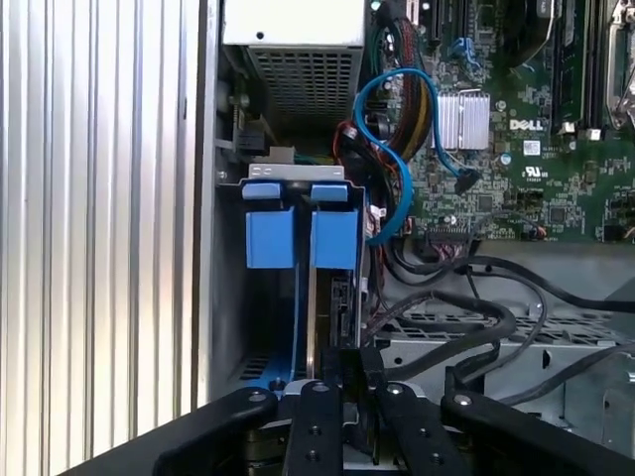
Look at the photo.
The width across the bright blue clip works out to 0.02 meters.
For the disk versus the green motherboard, the deeper object is the green motherboard.
Along the camera's viewing axis, the bright blue clip is 0.18 meters out.
The bright blue clip near (269, 236) lies at a distance from the green motherboard near (556, 169) of about 0.25 meters.
